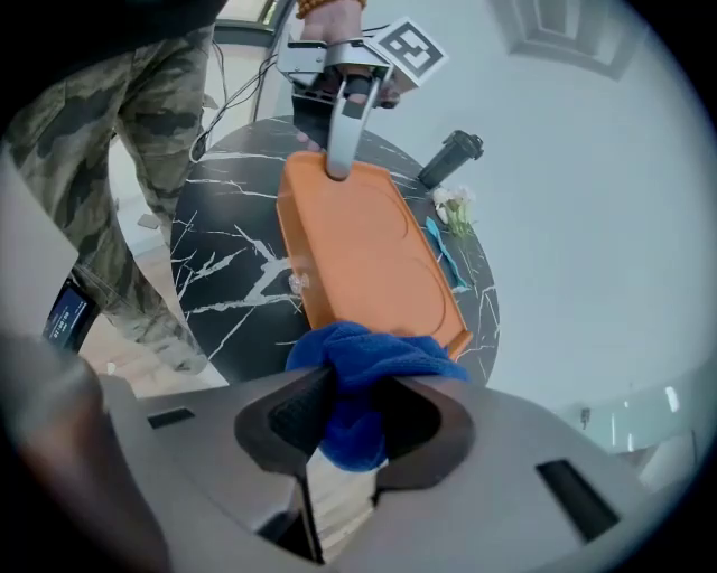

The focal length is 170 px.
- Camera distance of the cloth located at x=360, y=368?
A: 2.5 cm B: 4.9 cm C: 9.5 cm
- C
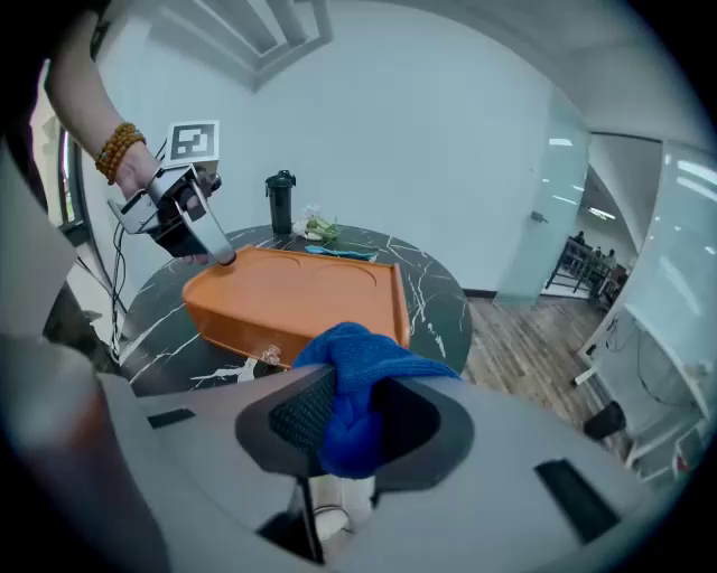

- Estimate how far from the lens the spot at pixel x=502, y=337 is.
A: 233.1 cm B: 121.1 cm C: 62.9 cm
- B
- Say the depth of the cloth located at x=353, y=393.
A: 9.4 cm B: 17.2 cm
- A
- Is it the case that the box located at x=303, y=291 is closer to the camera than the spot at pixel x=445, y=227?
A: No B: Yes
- B
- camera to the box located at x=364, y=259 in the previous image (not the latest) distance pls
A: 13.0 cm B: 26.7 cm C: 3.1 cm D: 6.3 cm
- A
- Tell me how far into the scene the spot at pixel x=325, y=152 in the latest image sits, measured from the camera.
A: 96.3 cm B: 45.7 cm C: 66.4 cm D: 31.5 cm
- A
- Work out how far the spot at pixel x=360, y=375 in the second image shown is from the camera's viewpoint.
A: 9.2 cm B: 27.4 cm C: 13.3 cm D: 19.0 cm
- A
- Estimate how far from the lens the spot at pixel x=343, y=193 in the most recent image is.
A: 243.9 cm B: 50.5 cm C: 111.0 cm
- C
